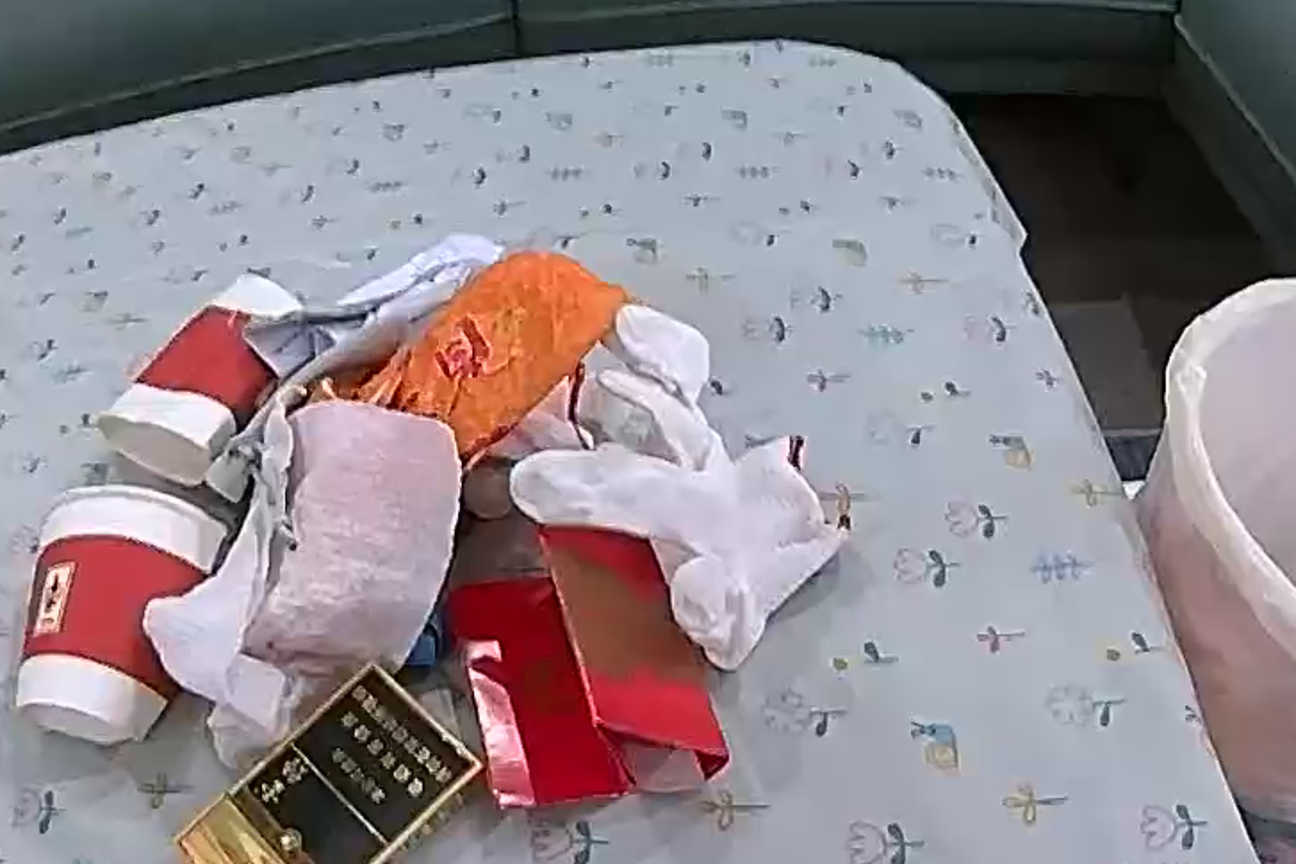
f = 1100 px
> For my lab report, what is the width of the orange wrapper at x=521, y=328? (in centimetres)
Somewhere near 7.3 cm.
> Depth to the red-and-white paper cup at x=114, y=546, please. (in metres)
It's roughly 0.359 m from the lens.
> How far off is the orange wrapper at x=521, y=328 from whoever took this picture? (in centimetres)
The camera is 36.1 cm from the orange wrapper at x=521, y=328.
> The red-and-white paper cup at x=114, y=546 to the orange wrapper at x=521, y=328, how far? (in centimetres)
About 16.6 cm.
